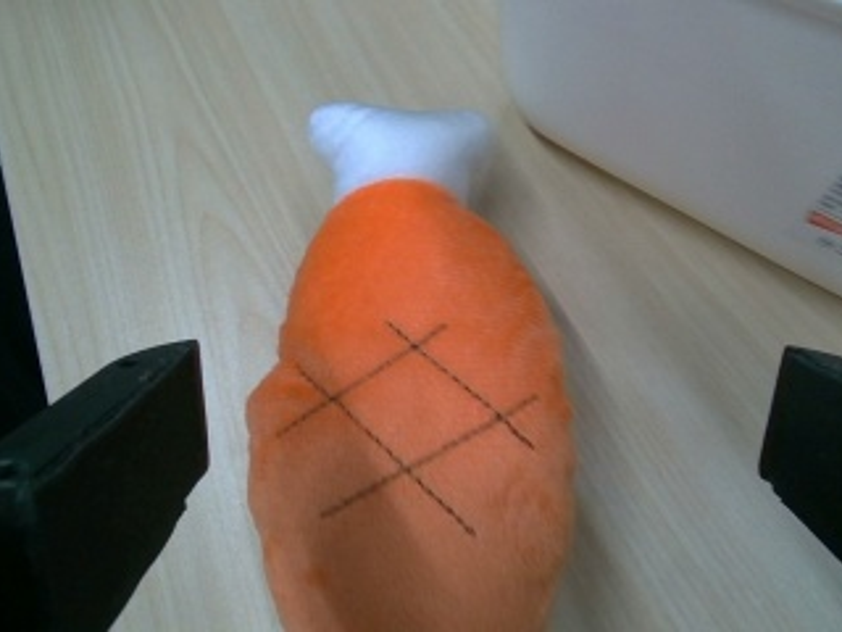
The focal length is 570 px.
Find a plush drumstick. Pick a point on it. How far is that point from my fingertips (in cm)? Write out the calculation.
Where the fingertips would meet: pixel (470, 349), depth: about 11.2 cm
Plush drumstick: pixel (414, 396), depth: about 11.8 cm
Forward = object depth - fingertip depth = 11.8 - 11.2 = 0.6 cm
Right of the fingertips: about -1.1 cm
Down from the fingertips: about 1.0 cm
Distance = sqrt(forward^2 + right^2 + down^2) = sqrt(0.6^2 + (-1.1)^2 + 1.0^2) = 1.6 cm
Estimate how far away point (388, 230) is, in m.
0.134
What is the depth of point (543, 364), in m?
0.127
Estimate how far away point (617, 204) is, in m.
0.187
